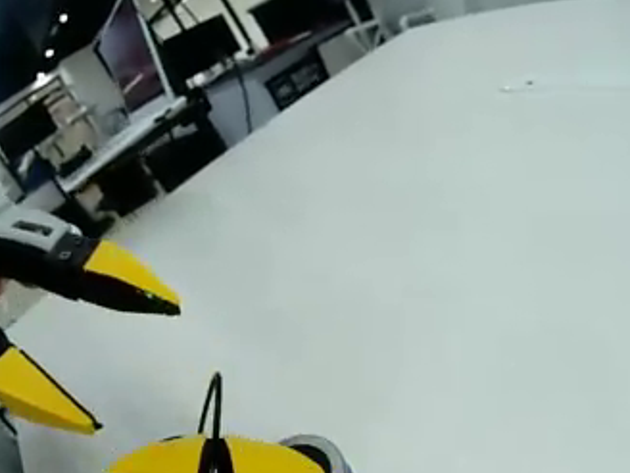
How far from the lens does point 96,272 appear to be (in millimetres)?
160

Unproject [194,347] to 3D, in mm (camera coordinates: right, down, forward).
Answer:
(-81, 77, 266)

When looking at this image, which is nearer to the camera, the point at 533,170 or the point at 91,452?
the point at 91,452

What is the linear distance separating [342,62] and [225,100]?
710mm

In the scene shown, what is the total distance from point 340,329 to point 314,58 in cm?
207.7

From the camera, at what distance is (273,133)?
655 millimetres

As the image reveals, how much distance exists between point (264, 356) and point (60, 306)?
332 millimetres

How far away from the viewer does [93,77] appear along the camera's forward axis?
402.8 cm

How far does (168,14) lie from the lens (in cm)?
381.8

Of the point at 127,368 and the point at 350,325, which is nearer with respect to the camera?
the point at 350,325

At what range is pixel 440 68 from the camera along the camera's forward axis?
59.0 cm

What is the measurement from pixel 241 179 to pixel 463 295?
0.373 metres

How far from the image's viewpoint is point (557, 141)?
29.3 cm

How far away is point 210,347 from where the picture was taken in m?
0.260

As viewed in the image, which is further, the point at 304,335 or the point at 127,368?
the point at 127,368

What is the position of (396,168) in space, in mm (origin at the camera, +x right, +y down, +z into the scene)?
(77, -62, 370)

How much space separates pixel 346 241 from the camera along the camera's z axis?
0.306 metres

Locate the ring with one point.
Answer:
(212, 406)
